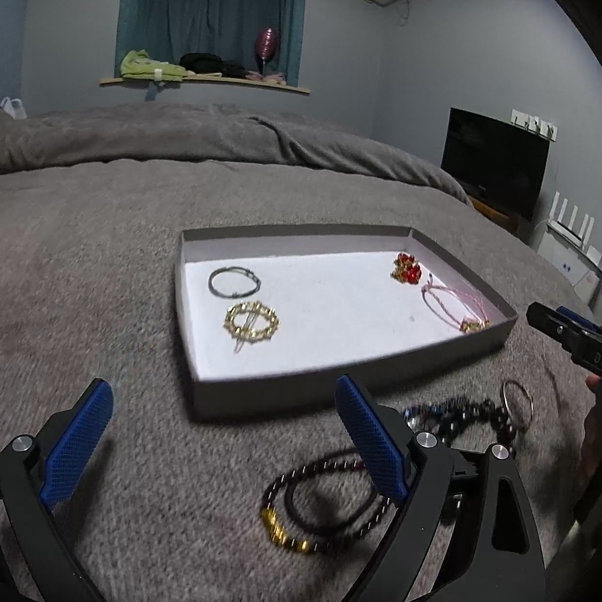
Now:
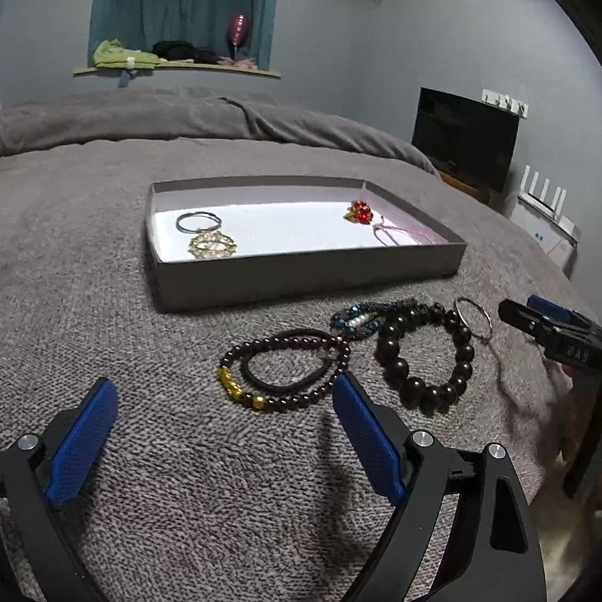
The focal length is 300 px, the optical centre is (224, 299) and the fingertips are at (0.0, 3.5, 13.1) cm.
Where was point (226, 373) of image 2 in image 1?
[271, 517]
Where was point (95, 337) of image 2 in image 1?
[119, 463]
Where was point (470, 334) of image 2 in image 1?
[514, 430]
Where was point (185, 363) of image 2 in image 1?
[225, 501]
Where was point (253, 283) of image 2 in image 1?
[300, 394]
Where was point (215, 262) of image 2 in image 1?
[259, 379]
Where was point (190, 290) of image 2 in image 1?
[230, 405]
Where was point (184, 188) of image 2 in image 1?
[217, 237]
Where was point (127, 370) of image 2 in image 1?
[161, 513]
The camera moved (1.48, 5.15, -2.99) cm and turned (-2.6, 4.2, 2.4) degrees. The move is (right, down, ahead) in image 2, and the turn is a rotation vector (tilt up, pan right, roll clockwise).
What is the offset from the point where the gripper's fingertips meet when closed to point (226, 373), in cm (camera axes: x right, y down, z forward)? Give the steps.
Same point in image 1: (271, 517)
Lens distortion: too large to triangulate
Depth by eye: about 13.5 cm
Right of the camera = (x - centre x) * depth / focal length = (226 - 224) * 13.5 / 300 = 0.1 cm
Down from the camera = (y - centre y) * depth / focal length = (373 - 299) * 13.5 / 300 = 3.3 cm
Offset = (right, down, depth) - fingertips = (0.1, 3.3, 13.5) - (0.0, 3.5, 13.1) = (0.1, -0.2, 0.4) cm
Between the fingers? yes
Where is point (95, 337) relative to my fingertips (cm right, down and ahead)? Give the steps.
Same point in image 1: (119, 463)
Lens distortion: too large to triangulate
Depth by eye: about 15.4 cm
Right of the camera: about -7.2 cm
Down from the camera: about 2.1 cm
Offset = (right, down, depth) - fingertips = (-7.2, 2.1, 15.4) - (0.0, 3.5, 13.1) = (-7.2, -1.4, 2.3) cm
Between the fingers? no
